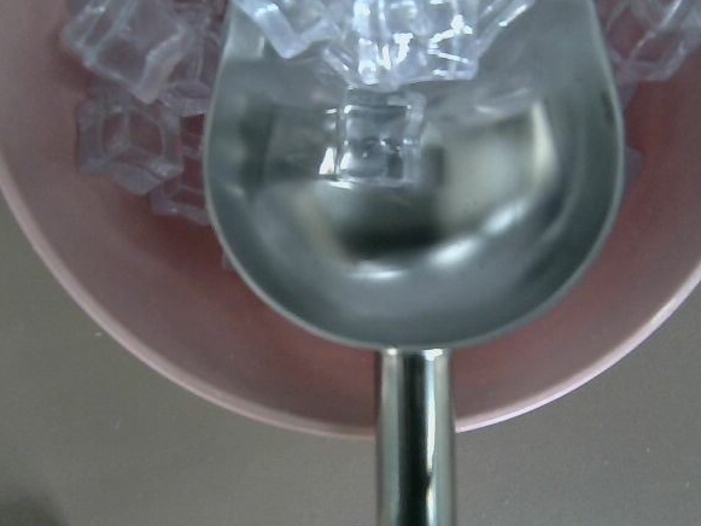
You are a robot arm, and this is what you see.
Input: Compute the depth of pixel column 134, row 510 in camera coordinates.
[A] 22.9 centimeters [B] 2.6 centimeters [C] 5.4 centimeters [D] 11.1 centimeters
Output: A
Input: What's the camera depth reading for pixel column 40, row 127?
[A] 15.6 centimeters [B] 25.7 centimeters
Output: A
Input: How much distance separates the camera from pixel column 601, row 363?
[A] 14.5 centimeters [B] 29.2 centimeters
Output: A
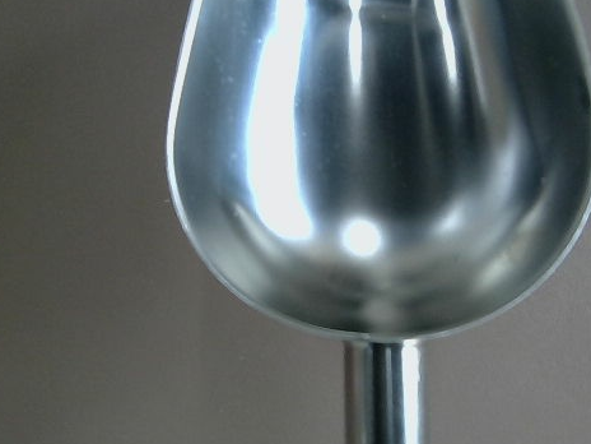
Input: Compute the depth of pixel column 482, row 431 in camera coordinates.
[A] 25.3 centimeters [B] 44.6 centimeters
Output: A
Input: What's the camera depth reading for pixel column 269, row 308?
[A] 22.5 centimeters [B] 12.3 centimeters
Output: B
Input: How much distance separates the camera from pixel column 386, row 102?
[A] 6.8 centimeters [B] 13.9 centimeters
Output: B
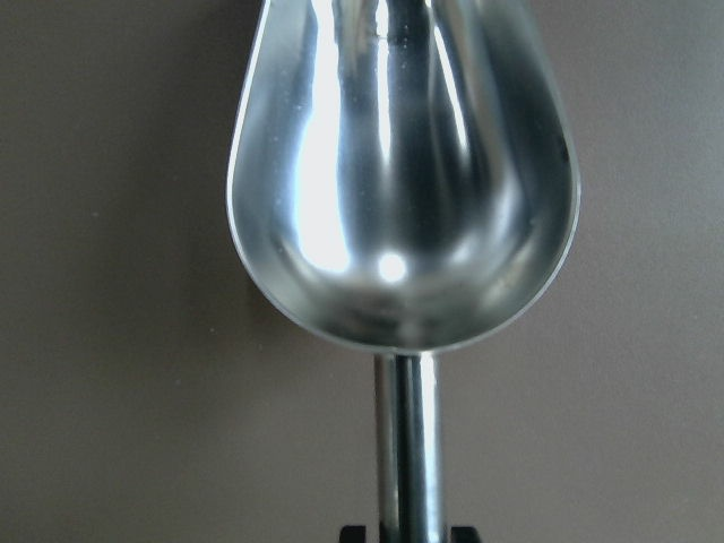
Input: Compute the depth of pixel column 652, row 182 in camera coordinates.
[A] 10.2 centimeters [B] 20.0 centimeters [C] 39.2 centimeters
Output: B
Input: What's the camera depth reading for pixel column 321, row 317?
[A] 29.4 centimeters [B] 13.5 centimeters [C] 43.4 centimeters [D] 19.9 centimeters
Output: B
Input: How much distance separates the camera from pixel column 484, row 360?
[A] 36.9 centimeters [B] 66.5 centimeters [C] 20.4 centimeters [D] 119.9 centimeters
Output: C
